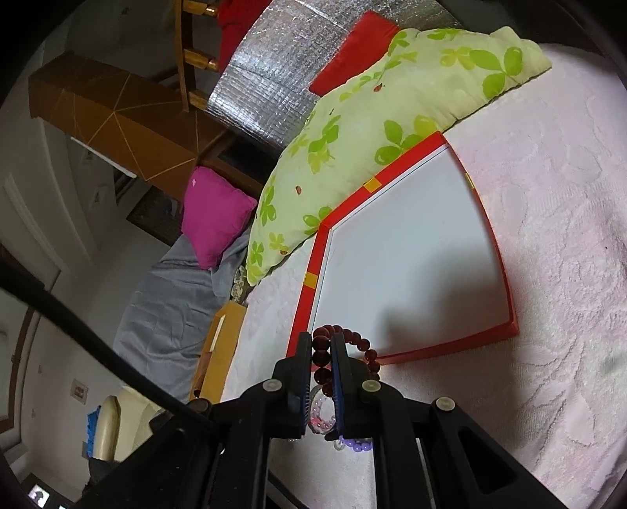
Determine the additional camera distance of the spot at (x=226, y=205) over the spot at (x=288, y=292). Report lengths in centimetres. By about 37.1 centimeters.
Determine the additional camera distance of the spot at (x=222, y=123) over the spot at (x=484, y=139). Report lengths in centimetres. By about 71.9 centimeters.
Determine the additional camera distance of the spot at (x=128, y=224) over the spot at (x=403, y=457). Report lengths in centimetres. By about 338.1 centimeters.
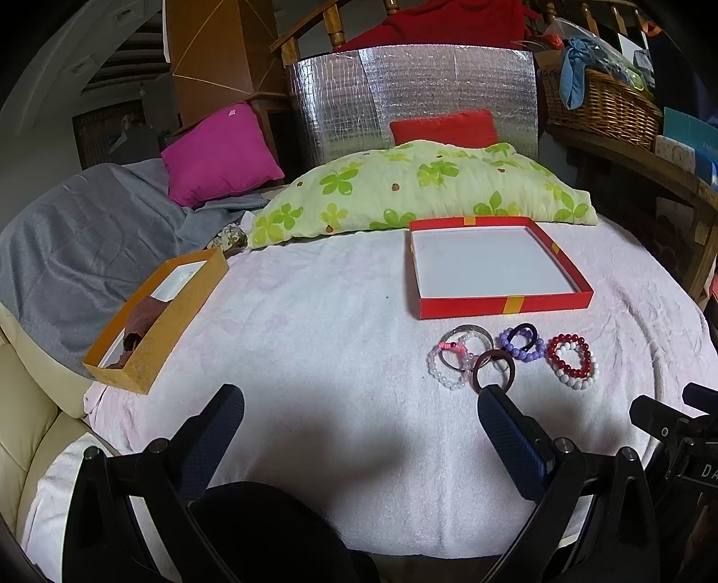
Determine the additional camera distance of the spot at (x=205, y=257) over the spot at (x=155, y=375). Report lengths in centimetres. By about 21.6 centimeters.
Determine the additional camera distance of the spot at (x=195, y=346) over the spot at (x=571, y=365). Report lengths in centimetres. By about 14.9 centimeters.
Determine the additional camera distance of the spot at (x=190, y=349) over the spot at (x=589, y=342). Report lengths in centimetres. By about 13.3 centimeters.
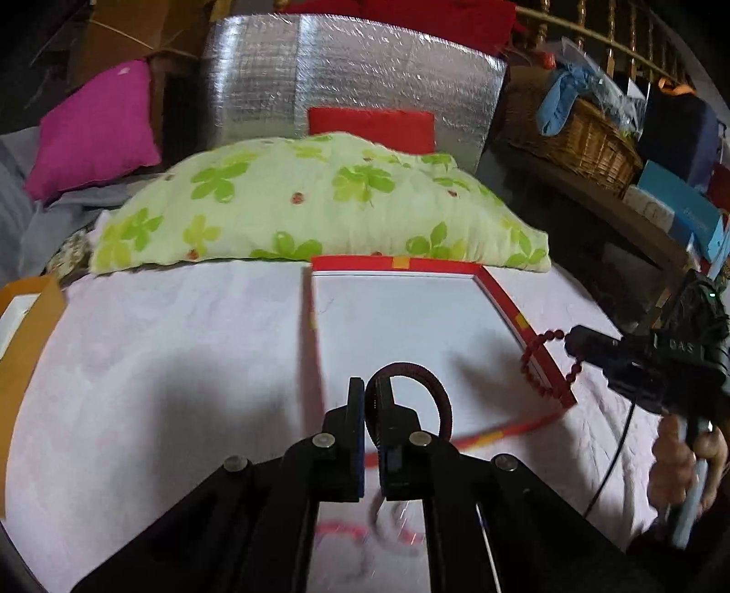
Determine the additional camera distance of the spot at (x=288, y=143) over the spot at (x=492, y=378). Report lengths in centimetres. By about 16.6 centimeters.
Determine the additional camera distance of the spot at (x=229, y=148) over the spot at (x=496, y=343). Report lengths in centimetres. By about 9.9 centimeters.
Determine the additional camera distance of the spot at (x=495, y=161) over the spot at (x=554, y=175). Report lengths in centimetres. By about 30.2 centimeters.
